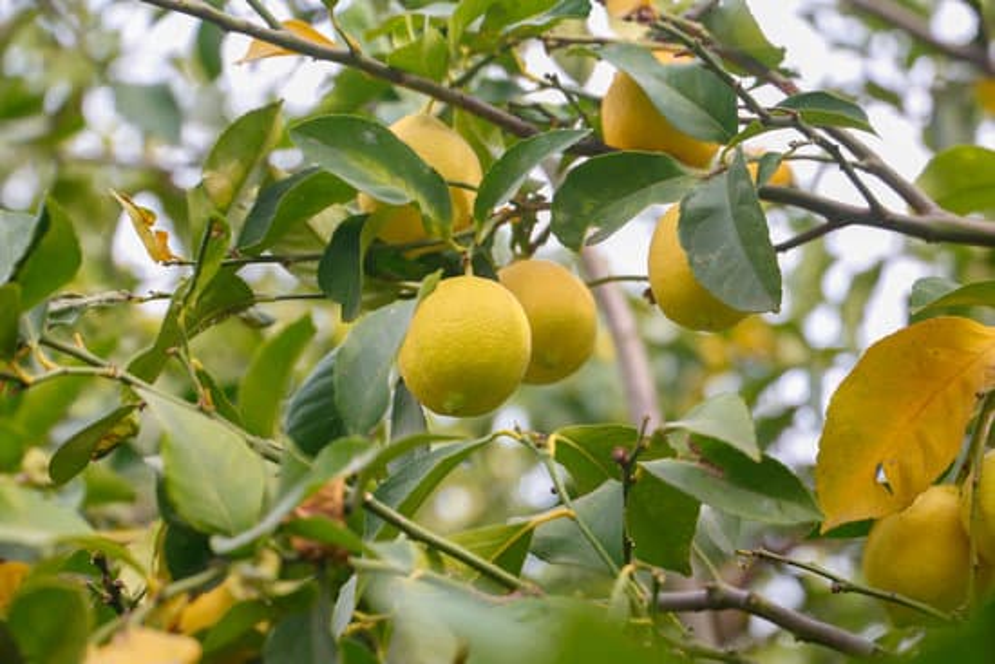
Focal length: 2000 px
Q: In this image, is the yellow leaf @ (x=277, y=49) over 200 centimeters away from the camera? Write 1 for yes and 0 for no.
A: 0
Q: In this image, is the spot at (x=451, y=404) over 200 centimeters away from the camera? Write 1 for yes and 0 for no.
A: 0
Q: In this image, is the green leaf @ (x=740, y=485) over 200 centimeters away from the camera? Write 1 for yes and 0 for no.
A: 0
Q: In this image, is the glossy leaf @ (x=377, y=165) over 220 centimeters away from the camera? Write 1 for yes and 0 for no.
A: 0
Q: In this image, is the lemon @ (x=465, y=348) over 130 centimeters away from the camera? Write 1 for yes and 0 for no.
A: 0
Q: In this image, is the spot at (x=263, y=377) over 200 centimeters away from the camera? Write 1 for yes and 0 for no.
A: 0
